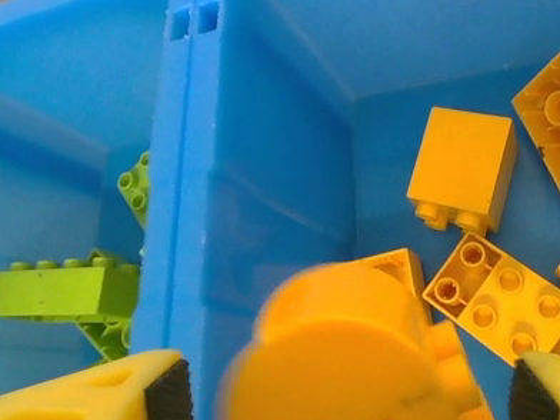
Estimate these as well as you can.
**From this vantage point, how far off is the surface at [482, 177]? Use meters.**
About 0.198 m

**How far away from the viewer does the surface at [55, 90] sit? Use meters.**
About 0.266 m

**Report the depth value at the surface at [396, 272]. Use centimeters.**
About 21.6 cm

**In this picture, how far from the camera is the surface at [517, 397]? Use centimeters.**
About 9.0 cm

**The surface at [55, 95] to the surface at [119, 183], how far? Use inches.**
About 2.2 in

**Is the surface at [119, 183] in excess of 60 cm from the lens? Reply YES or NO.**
NO

